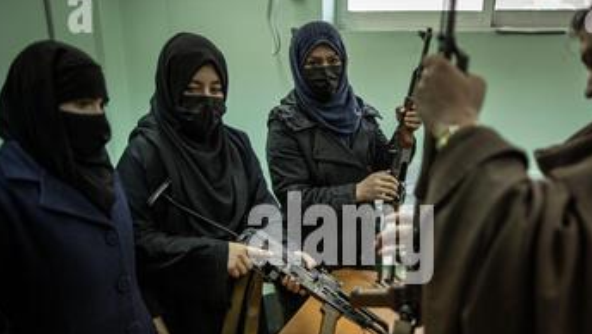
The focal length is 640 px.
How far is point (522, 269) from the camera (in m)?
0.845
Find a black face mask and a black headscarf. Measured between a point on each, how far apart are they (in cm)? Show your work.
Black face mask: pixel (200, 116), depth ≈ 166.1 cm
Black headscarf: pixel (188, 155), depth ≈ 168.2 cm
Offset across the image ≈ 10.6 cm
Depth offset = 168.2 - 166.1 = 2.1 cm
Distance = √(offset across the image² + depth offset²) = √(10.6² + 2.1²) = 10.8 cm
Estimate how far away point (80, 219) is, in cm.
130.3
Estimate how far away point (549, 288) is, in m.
0.836
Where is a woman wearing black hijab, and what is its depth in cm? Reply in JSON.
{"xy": [186, 240], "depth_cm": 161.4}
